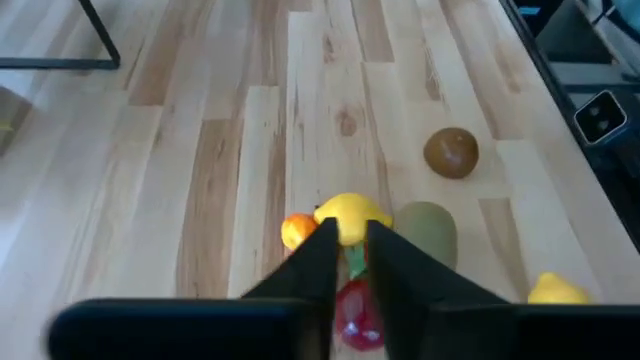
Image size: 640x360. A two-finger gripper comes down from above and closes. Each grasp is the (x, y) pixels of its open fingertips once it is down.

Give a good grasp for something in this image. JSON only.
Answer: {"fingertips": [[416, 138], [481, 176]]}

